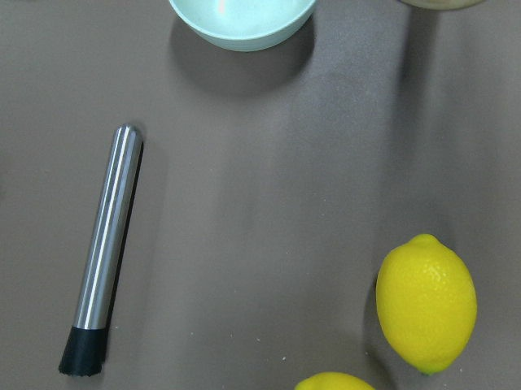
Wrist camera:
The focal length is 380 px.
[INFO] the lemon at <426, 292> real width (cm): 7
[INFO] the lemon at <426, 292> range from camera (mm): 240
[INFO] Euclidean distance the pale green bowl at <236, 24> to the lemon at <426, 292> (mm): 275
